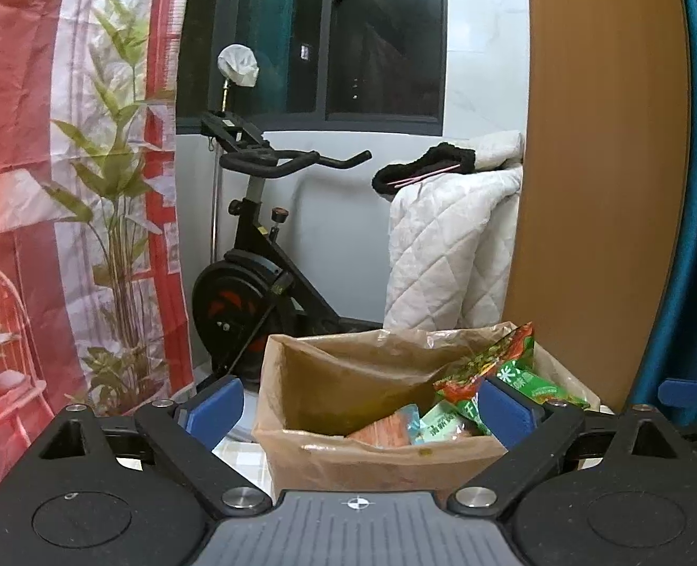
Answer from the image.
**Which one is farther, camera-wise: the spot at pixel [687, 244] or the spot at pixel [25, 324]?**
The farther one is the spot at pixel [25, 324].

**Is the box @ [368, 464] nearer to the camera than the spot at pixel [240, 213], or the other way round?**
The box @ [368, 464] is nearer.

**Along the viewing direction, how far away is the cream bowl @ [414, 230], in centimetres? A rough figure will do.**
The camera can't see the cream bowl from here.

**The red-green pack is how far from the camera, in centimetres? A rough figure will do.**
Roughly 39 centimeters from the viewpoint.

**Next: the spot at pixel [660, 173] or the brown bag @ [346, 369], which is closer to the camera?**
Should be the brown bag @ [346, 369].

